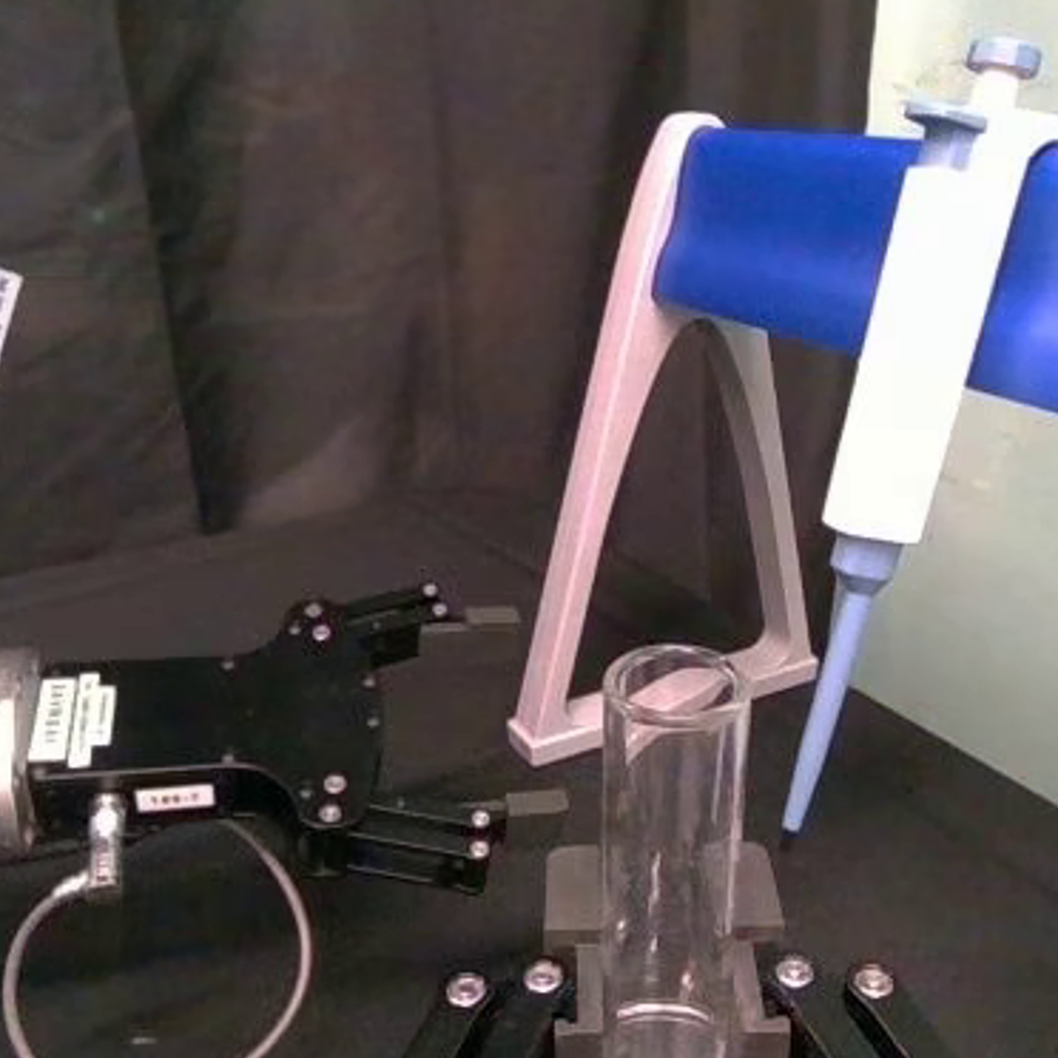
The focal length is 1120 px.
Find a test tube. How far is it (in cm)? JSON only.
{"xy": [672, 792], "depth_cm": 13.4}
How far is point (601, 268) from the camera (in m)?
0.808
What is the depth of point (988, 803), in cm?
48.6
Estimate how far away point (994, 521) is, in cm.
83.4
